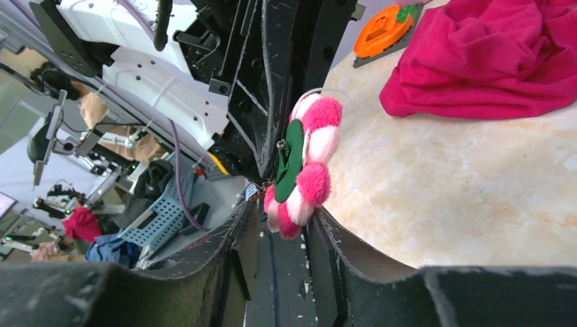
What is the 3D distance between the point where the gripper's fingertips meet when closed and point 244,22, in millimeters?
113

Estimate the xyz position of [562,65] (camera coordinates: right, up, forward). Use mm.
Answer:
(266, 98, 284)

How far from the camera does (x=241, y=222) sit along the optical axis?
10.8 cm

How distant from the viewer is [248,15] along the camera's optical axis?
174 millimetres

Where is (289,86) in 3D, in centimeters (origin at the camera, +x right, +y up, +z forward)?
(0.0, 4.4, 16.4)

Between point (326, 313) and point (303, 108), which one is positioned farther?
point (303, 108)

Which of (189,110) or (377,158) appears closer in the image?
(377,158)

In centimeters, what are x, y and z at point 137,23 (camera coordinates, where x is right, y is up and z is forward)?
(-17.0, 16.0, 32.8)

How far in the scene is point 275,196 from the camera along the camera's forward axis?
14.1 cm

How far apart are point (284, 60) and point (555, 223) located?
24.8 centimetres

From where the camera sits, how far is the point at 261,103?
17.7 cm

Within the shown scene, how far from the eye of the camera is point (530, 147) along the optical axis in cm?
28.0

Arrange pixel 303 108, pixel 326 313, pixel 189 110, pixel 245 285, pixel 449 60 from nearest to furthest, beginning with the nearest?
pixel 326 313
pixel 245 285
pixel 303 108
pixel 449 60
pixel 189 110

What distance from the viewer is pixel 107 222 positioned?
2707mm

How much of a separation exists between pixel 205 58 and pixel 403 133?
0.916 ft

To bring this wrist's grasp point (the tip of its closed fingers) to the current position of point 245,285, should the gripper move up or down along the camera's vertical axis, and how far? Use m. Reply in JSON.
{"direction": "down", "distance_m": 0.021}

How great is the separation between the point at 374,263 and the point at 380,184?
330 millimetres

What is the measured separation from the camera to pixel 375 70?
0.573m

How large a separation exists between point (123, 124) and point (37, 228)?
2932mm

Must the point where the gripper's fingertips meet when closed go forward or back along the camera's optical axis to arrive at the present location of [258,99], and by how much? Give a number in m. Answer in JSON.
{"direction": "forward", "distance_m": 0.034}

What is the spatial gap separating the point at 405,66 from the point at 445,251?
26.3cm

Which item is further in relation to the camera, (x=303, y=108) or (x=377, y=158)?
(x=377, y=158)

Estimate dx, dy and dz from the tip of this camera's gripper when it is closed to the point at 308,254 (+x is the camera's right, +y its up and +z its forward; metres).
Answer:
(0.031, -0.100, 0.251)

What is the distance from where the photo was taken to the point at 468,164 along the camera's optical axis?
1.036 ft

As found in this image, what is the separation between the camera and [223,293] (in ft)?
0.228

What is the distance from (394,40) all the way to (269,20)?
47.3 cm

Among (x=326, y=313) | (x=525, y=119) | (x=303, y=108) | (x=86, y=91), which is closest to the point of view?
(x=326, y=313)
